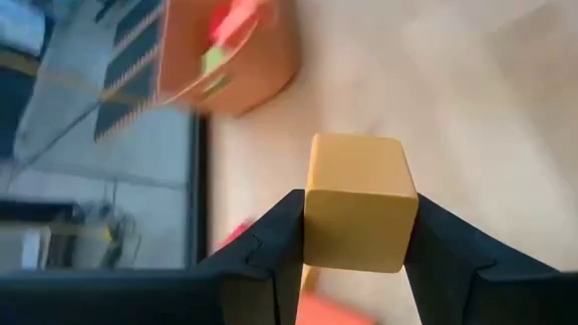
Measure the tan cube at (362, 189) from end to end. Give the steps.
True size ≈ 4.1 cm
Opposite edges: (355, 270), (367, 136)
Size in the image = √((367 - 355)² + (270 - 136)²) = 135 px
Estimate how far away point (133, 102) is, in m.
2.489
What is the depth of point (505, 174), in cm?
19.7
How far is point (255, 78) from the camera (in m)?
0.318
